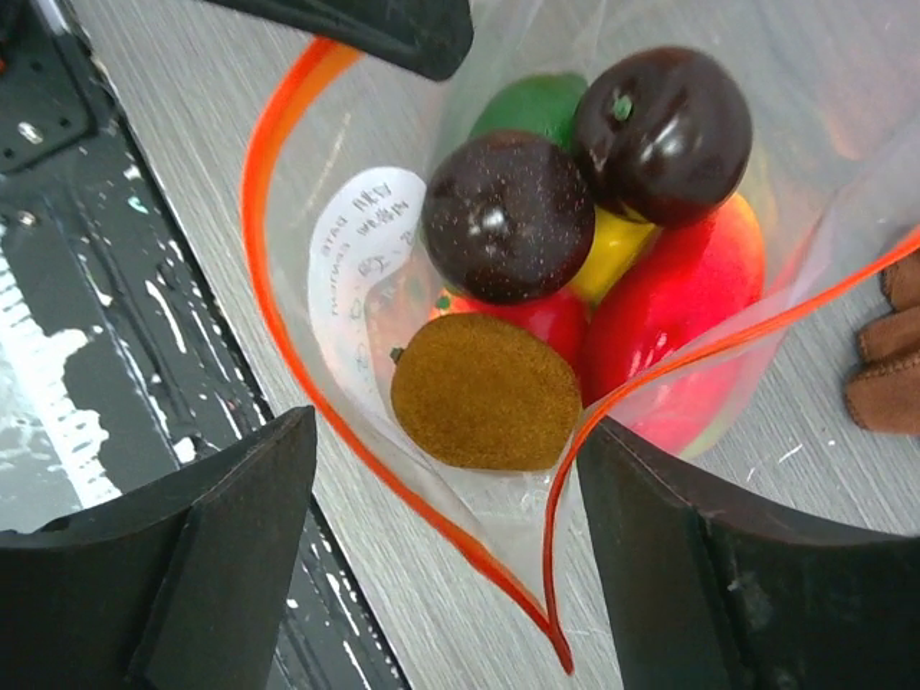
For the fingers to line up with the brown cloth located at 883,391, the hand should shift 0.236 metres to the right.
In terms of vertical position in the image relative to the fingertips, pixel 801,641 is further down.
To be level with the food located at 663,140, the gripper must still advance 0.095 metres.
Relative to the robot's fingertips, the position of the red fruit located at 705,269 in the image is higher.
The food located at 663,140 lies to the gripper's right.
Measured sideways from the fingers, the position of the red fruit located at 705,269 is 0.098 metres to the right.
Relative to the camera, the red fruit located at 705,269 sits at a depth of 0.214 metres.
